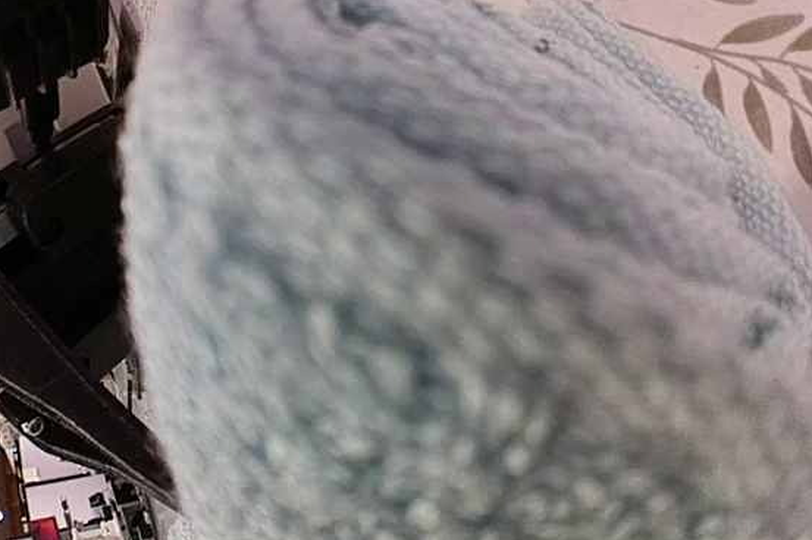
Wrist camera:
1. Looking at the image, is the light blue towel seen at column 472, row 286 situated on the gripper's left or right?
right
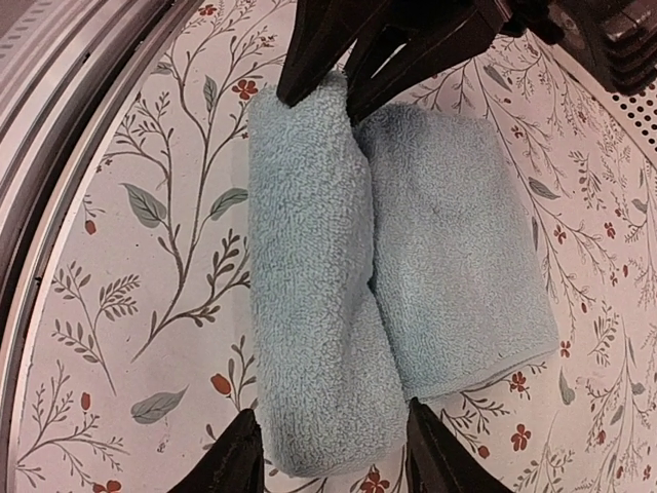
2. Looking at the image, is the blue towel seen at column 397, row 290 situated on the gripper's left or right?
right
